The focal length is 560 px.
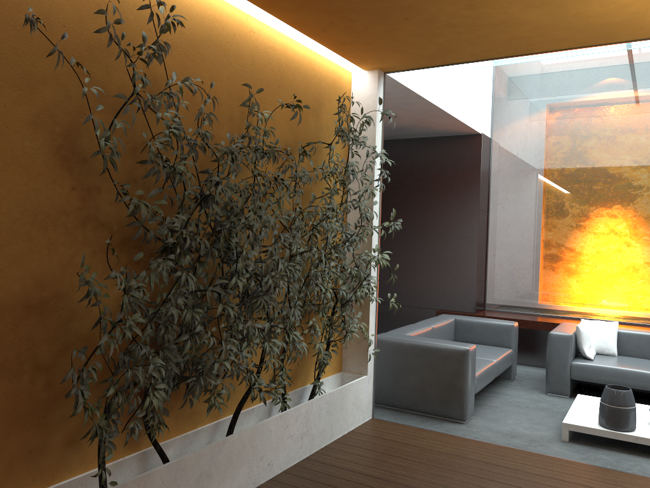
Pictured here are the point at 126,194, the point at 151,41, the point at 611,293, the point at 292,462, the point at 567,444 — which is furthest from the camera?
the point at 611,293

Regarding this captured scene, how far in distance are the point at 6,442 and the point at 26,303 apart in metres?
0.59

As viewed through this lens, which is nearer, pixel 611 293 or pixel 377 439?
pixel 377 439

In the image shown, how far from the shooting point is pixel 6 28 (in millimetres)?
2317

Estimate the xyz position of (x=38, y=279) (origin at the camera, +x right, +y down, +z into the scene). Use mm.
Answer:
(-1262, 158, 2478)

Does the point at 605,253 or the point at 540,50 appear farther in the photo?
the point at 605,253

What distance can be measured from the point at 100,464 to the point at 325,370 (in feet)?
7.71

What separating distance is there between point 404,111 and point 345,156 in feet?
5.94

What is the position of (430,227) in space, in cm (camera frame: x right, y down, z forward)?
(147, -23, 785)

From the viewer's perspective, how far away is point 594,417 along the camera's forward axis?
4657 millimetres

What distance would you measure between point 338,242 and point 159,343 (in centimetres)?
183

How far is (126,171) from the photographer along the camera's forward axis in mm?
2861

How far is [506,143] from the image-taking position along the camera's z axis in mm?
7793

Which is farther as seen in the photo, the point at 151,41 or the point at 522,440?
the point at 522,440

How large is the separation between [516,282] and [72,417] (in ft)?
20.8

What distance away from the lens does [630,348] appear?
19.9 ft

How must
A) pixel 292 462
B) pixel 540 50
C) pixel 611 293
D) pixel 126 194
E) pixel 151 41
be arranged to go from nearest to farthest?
pixel 126 194 < pixel 151 41 < pixel 292 462 < pixel 540 50 < pixel 611 293

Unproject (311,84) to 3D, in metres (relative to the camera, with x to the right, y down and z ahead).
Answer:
(-0.10, -1.23, 4.33)

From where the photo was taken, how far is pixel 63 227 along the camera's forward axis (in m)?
2.58

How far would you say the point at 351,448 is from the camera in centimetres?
417

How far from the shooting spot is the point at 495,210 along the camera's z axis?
7.87 meters

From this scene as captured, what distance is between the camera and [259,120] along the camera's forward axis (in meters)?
3.66

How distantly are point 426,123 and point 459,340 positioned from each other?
105 inches
